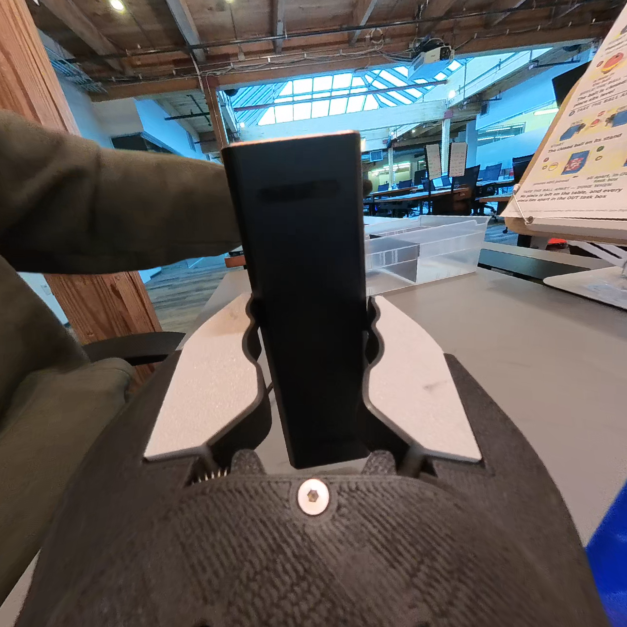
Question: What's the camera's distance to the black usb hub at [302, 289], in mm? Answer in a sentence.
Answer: The depth of the black usb hub at [302, 289] is 114 mm.

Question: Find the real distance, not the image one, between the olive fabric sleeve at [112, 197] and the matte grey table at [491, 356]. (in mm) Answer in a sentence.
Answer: As the crow flies, the olive fabric sleeve at [112, 197] to the matte grey table at [491, 356] is 459 mm.

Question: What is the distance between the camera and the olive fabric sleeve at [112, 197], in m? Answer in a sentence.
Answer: From where the picture was taken, the olive fabric sleeve at [112, 197] is about 0.309 m away.

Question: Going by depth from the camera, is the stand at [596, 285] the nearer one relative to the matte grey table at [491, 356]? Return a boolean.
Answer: False

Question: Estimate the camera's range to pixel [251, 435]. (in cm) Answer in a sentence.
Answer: In camera coordinates, pixel [251, 435] has a depth of 7.2 cm.

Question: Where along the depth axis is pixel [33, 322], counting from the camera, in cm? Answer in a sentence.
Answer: Relative to the camera, pixel [33, 322] sits at a depth of 27.1 cm.

